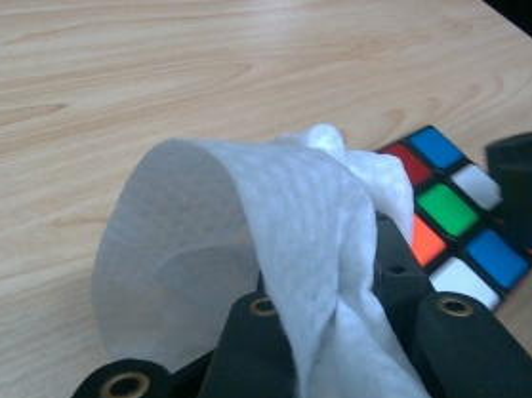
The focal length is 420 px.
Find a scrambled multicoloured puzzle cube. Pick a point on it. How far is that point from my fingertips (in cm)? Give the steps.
Where the fingertips would meet: pixel (332, 256), depth ≈ 11.4 cm
Scrambled multicoloured puzzle cube: pixel (473, 263), depth ≈ 11.0 cm
Ahead = object depth − fingertip depth = 11.0 − 11.4 = -0.4 cm
Right of the fingertips ≈ 3.7 cm
Down from the fingertips ≈ 0.2 cm
Straight-line distance = √(ahead² + right² + down²) = √((-0.4)² + 3.7² + 0.2²) = 3.7 cm
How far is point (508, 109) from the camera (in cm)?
28.1
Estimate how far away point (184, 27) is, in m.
0.232
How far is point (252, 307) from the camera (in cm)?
7.5
